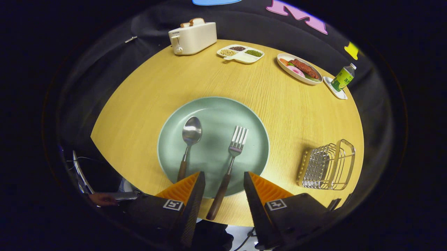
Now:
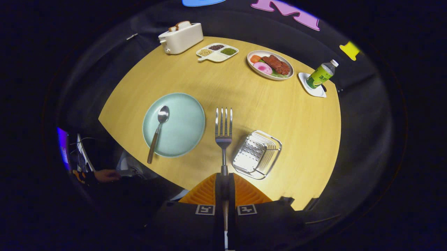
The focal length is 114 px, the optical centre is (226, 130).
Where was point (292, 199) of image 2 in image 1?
[339, 199]
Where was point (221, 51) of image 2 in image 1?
[246, 52]
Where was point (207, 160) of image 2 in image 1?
hidden
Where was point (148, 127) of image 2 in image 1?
[167, 150]
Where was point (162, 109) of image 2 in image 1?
[189, 122]
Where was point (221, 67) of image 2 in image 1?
[254, 69]
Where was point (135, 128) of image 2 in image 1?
[142, 151]
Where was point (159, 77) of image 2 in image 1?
[171, 80]
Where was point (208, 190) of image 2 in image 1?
on the gripper
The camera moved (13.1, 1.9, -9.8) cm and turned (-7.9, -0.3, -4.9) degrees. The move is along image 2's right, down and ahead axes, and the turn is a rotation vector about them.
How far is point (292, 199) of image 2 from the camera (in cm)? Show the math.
Match in image 1: (339, 199)
Lens distortion: too large to triangulate
Depth ≈ 25.9 cm
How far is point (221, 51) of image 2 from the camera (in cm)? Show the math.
Match in image 1: (246, 52)
Lens distortion: too large to triangulate
Depth ≈ 39.3 cm
